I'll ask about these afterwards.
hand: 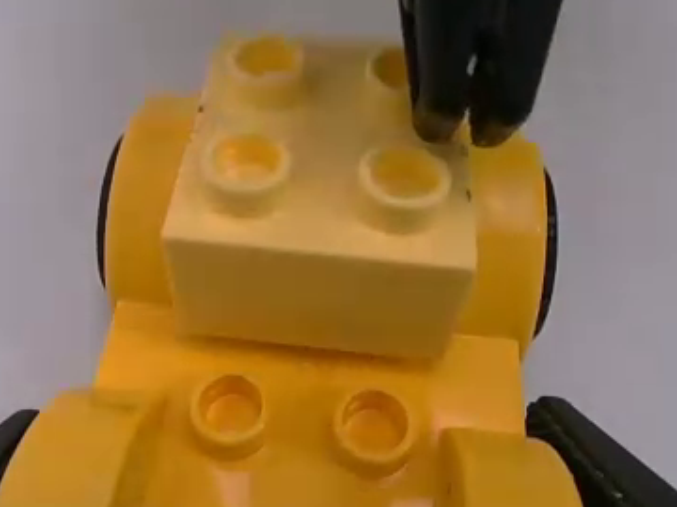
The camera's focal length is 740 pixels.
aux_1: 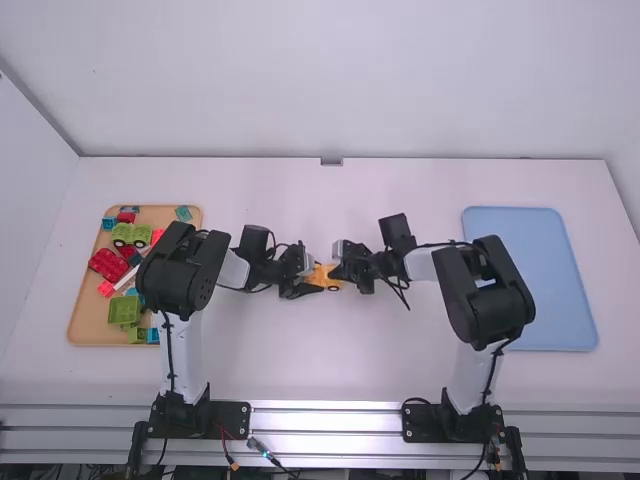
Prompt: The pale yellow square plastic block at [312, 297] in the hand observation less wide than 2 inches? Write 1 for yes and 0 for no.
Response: 1

